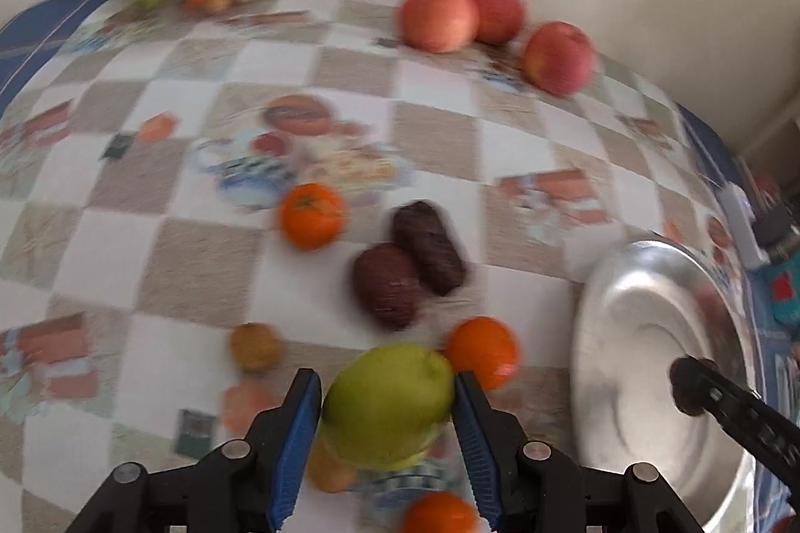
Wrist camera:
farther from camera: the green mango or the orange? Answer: orange
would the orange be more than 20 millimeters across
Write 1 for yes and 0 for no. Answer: 1
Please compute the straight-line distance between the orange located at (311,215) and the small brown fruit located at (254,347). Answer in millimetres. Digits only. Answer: 71
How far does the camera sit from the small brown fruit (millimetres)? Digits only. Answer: 165
